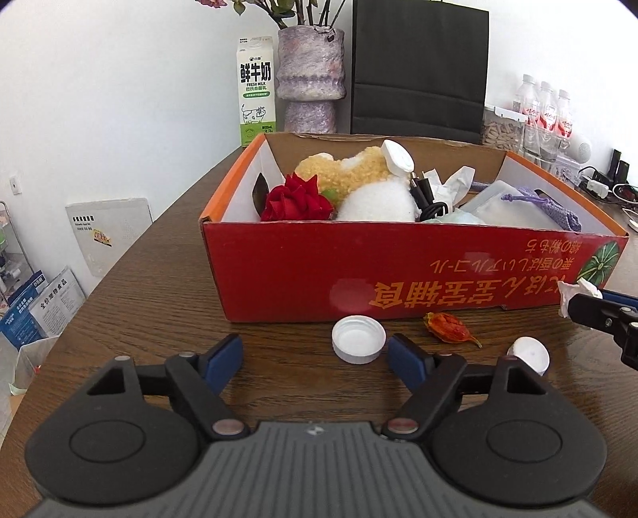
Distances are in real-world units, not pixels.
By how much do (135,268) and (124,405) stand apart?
0.21 meters

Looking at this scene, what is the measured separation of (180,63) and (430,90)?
559mm

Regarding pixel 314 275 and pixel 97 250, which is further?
pixel 97 250

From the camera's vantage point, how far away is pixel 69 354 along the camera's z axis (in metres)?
0.15

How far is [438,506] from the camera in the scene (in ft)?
0.11

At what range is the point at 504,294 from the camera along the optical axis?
16.9 cm

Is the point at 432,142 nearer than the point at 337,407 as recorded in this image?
No

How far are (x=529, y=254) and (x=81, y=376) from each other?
0.29 m

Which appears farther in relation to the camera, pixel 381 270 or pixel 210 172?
pixel 210 172

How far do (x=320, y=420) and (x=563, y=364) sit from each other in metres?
0.16

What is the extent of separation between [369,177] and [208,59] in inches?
23.50

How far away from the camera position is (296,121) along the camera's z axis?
52.1 centimetres

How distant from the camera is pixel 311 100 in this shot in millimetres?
478

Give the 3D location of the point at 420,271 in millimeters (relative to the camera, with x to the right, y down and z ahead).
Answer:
(56, 3, 153)

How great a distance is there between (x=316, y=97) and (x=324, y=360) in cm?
47.3

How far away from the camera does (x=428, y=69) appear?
0.43m

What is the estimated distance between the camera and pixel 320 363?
157mm

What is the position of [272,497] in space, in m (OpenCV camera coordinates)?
(-0.007, 0.039, 0.039)

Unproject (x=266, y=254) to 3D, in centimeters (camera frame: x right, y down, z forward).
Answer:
(-2.4, -0.6, 14.4)

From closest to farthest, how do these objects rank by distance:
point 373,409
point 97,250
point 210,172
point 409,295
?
1. point 373,409
2. point 409,295
3. point 210,172
4. point 97,250

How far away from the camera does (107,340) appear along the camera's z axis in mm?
162

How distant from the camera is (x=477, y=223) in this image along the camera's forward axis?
17.3cm

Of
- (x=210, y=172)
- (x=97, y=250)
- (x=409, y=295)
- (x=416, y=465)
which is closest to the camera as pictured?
(x=416, y=465)
